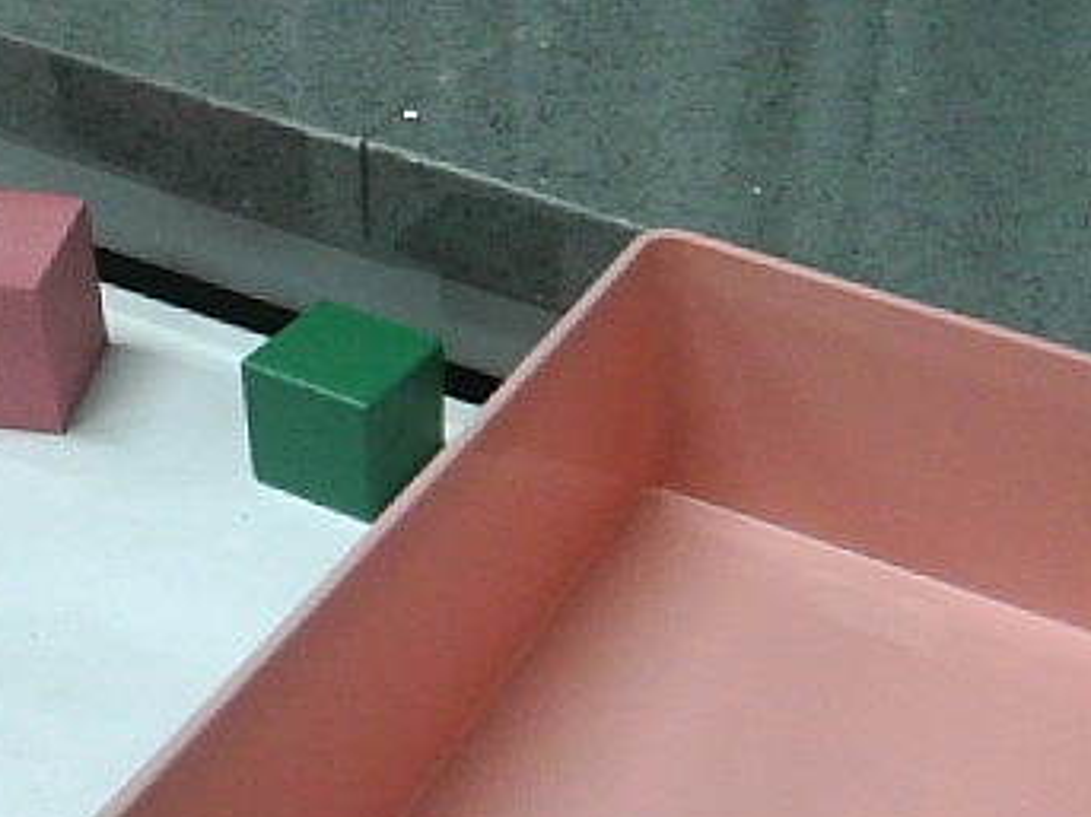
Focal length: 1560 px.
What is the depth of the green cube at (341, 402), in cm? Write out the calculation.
Real span ≈ 6.5 cm
Edges: (310, 497), (371, 316)
Span in pixels = √((371 - 310)² + (497 - 316)²) = 191 px
Depth = focal length · real span / span in pixels = 1560 · 6.5 / 191 = 53.1 cm
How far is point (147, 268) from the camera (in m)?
0.612
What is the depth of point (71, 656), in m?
0.475
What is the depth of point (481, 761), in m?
0.456
